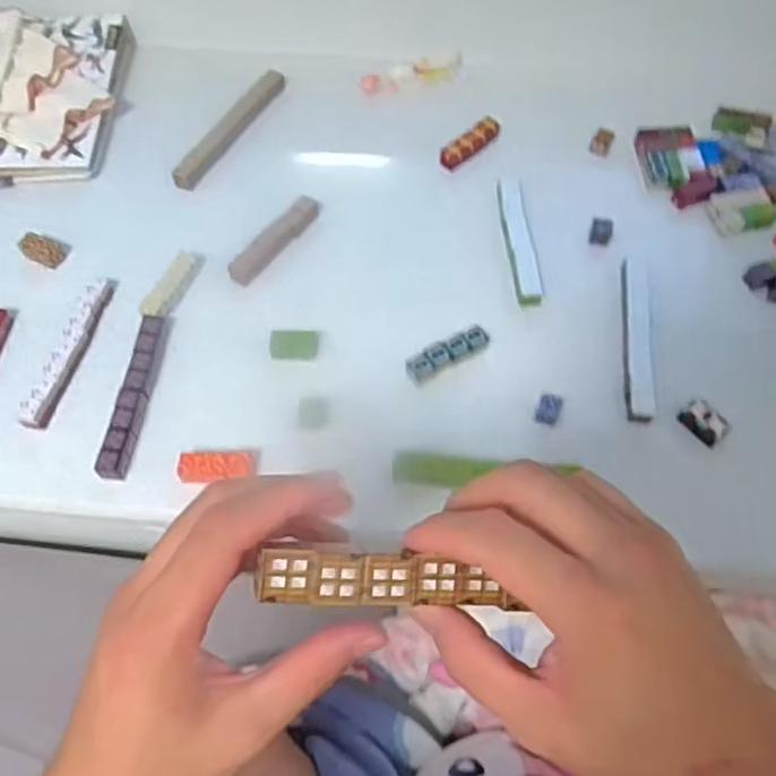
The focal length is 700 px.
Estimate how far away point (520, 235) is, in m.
0.724
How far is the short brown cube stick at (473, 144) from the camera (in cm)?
80.4
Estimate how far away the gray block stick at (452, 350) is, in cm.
66.1
